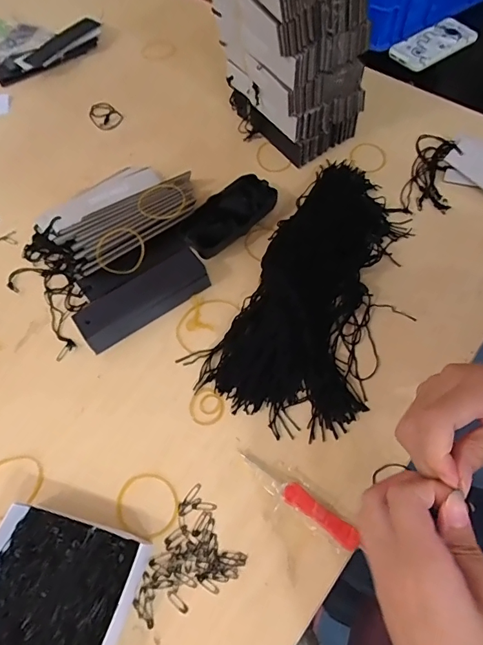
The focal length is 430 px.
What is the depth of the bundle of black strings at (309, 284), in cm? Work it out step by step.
Opposite edges: (355, 166), (195, 392)
Actual size ≈ 27.3 cm
Apparent size = √((355 - 195)² + (392 - 166)²) = 277 px
Distance = focal length × actual size / apparent size = 430 × 27.3 / 277 = 42.4 cm
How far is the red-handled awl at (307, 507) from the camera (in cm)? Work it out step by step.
Opposite edges: (243, 450), (358, 548)
Actual size ≈ 11.7 cm
Apparent size = √((358 - 243)² + (548 - 450)²) = 151 px
Distance = focal length × actual size / apparent size = 430 × 11.7 / 151 = 33.3 cm
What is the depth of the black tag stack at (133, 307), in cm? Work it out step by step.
Opposite edges: (81, 336), (202, 262)
Actual size ≈ 13.4 cm
Apparent size = √((202 - 81)² + (336 - 262)²) = 142 px
Distance = focal length × actual size / apparent size = 430 × 13.4 / 142 = 40.6 cm
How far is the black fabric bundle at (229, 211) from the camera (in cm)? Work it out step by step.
Opposite edges: (191, 248), (266, 181)
Actual size ≈ 10.7 cm
Apparent size = √((266 - 191)² + (248 - 181)²) = 101 px
Distance = focal length × actual size / apparent size = 430 × 10.7 / 101 = 45.6 cm
